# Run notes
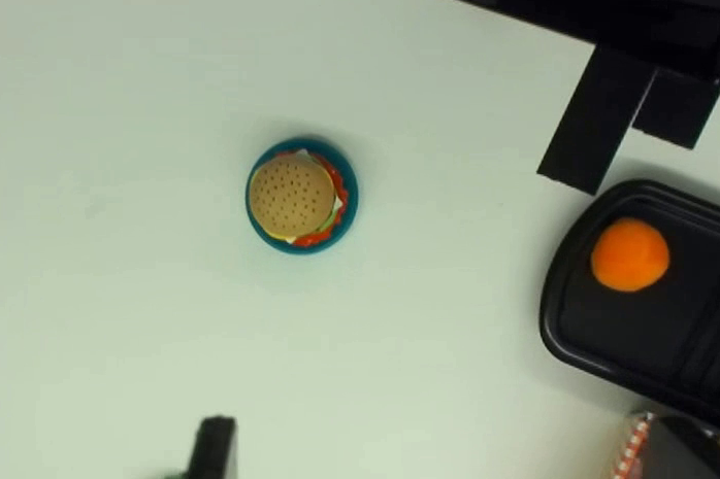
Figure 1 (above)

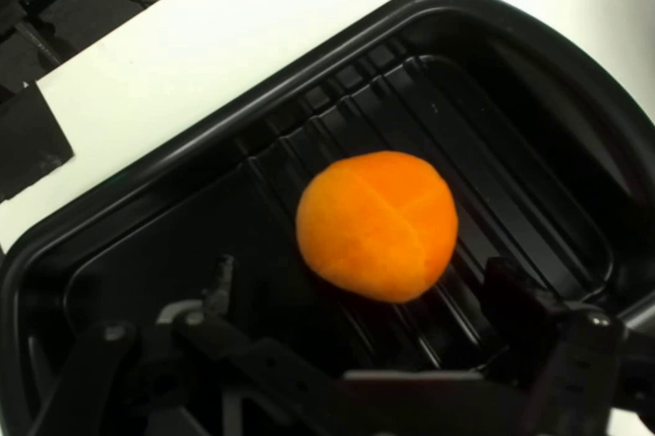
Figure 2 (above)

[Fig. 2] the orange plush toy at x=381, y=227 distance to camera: 15 cm
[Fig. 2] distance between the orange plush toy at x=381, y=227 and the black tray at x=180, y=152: 8 cm
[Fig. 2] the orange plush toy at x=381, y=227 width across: 6 cm
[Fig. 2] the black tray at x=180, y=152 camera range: 18 cm
